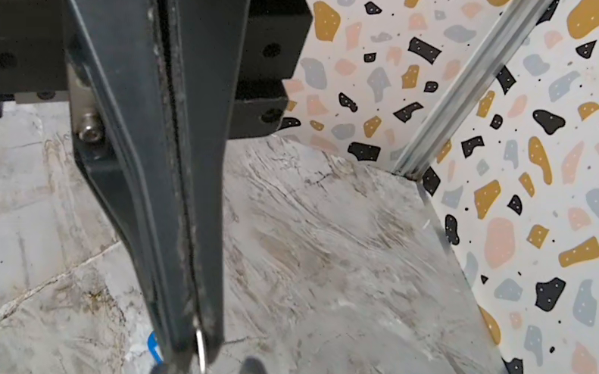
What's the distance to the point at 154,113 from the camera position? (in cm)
11 cm.
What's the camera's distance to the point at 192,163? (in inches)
4 in.
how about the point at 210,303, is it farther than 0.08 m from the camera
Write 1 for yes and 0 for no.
1
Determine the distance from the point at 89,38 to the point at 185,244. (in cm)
5 cm.
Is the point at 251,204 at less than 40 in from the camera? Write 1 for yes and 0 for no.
1
